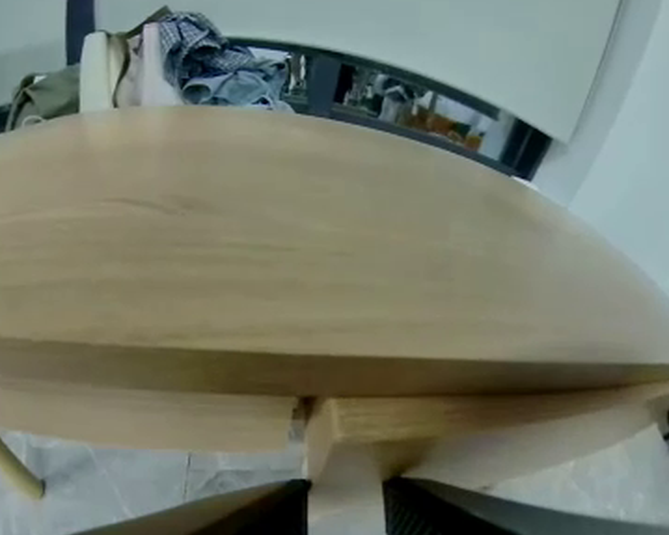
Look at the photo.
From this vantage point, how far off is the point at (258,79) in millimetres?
720 millimetres
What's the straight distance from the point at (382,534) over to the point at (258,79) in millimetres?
1062 millimetres
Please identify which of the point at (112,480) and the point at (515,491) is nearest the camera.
the point at (112,480)
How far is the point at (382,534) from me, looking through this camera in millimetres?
317 millimetres
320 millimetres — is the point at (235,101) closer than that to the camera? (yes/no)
no
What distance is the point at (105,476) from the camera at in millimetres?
300 millimetres
